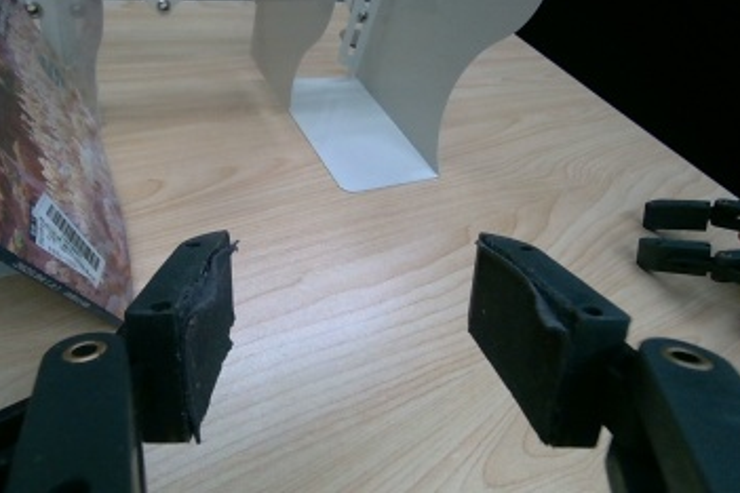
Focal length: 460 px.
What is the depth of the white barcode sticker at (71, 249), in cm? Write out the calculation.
Actual size ≈ 3.9 cm
Opposite edges: (33, 211), (100, 278)
Apparent size = √((100 − 33)² + (278 − 211)²) = 95 px
Depth = focal length × actual size / apparent size = 460 × 3.9 / 95 = 18.9 cm
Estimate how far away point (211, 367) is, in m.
0.083
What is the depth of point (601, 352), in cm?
6.8
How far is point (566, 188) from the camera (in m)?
0.382
